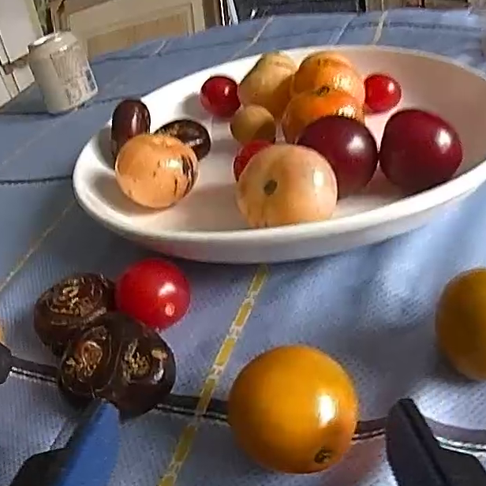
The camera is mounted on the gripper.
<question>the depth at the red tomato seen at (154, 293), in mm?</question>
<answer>193 mm.</answer>
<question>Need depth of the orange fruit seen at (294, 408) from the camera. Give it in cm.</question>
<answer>12.9 cm.</answer>
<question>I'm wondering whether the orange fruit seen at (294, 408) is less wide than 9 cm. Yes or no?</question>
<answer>Yes.</answer>
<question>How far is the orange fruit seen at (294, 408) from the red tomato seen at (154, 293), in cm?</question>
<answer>8.7 cm.</answer>
